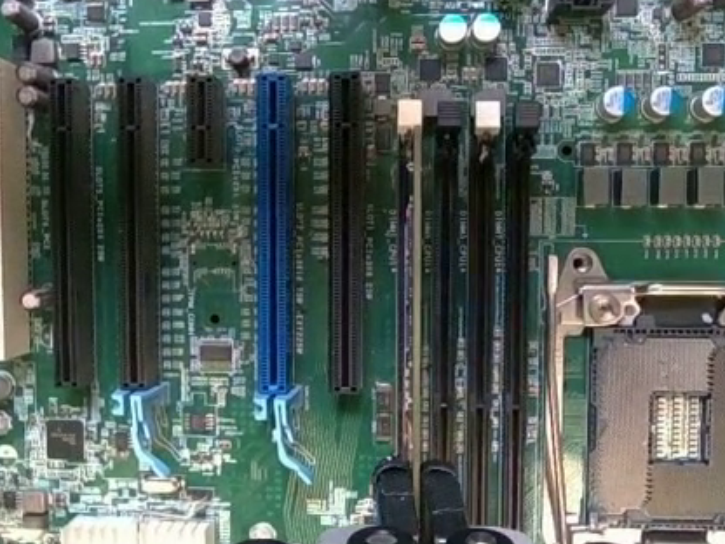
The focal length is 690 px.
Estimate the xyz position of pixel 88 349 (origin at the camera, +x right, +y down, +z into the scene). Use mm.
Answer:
(-81, 23, 202)

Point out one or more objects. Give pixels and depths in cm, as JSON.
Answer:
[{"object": "processor socket", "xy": [678, 414], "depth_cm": 19.6}, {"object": "ram", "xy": [410, 292], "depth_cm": 19.5}]

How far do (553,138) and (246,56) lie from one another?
92 mm

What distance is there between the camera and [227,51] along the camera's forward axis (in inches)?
7.91

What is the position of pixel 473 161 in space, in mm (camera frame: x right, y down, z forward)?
(31, -31, 194)

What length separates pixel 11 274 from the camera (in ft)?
0.641

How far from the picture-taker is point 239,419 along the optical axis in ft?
0.671

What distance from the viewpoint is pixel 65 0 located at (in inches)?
7.96

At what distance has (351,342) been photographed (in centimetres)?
19.7

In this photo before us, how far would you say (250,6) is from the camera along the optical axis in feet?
0.657

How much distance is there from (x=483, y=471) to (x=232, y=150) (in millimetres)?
119

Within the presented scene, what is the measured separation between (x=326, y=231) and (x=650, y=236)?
0.093 metres

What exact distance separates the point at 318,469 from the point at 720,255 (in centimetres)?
13.2

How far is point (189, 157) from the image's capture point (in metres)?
0.197

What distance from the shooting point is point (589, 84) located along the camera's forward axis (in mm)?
196
